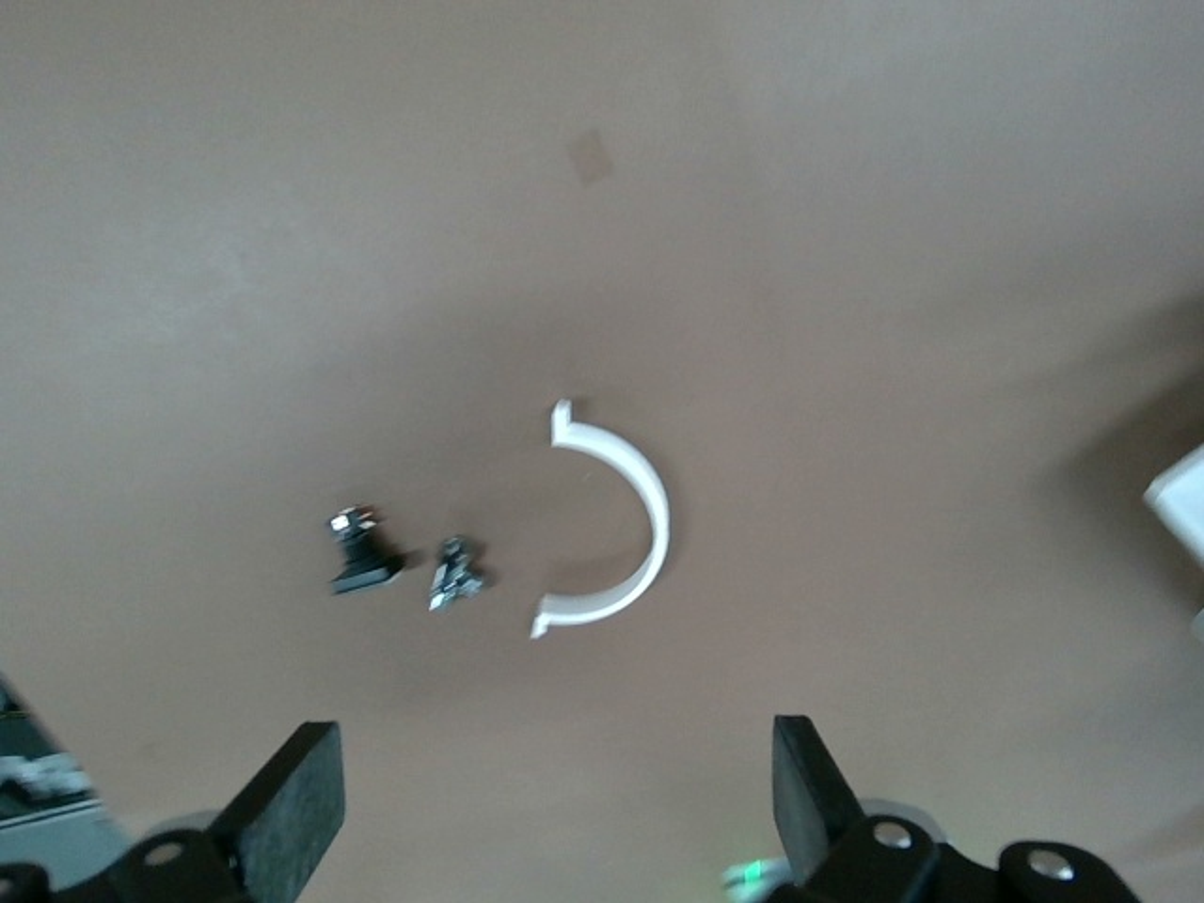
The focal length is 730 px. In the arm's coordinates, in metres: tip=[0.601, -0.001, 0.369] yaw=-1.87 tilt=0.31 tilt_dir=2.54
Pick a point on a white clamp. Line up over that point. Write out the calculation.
White clamp: at (657, 518)
Going straight down, the gripper lands at: (641, 350)
Offset right in the picture ≈ 0.012 m
Offset up in the picture ≈ -0.124 m
Picture right, in the arm's axes = (cos(yaw), sin(yaw)) = (cos(-1.87), sin(-1.87)) = (-0.295, -0.956)
Picture up, in the arm's axes = (-sin(yaw), cos(yaw)) = (0.956, -0.295)
Move = offset right × picture right + offset up × picture up = 0.012 × (-0.295, -0.956) + (-0.124) × (0.956, -0.295) = (-0.122, 0.025) m
Target = tip + move = (0.601, -0.001) + (-0.122, 0.025) = (0.479, 0.024) m
Length of the move = √((-0.122)² + 0.025²) = 0.125 m
Lined up before the move (within 0.02 m)? 0.125 ≥ 0.02, so no
